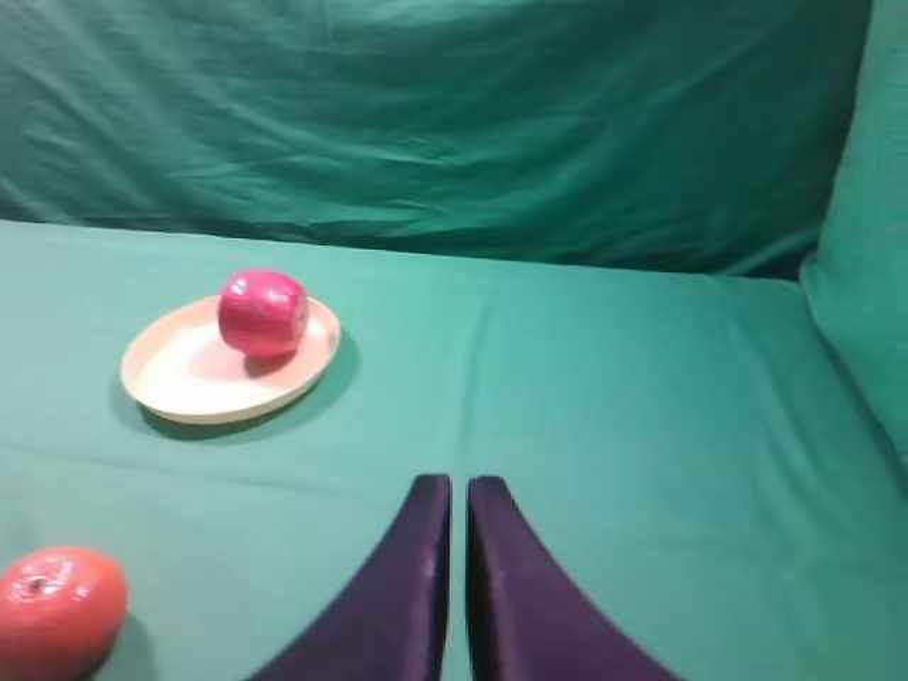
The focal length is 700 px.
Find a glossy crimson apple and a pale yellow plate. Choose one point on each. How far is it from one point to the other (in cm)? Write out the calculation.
Glossy crimson apple: at (263, 312), depth ≈ 57.5 cm
Pale yellow plate: at (179, 378), depth ≈ 61.3 cm
Difference across the image ≈ 10.0 cm
Depth difference = 61.3 - 57.5 = 3.8 cm
Total distance = √(difference across the image² + depth difference²) = √(10.0² + 3.8²) = 10.7 cm
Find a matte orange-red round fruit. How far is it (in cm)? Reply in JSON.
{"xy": [57, 603], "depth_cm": 37.8}
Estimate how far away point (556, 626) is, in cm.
7.5
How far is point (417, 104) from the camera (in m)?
0.731
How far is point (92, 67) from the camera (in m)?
0.798
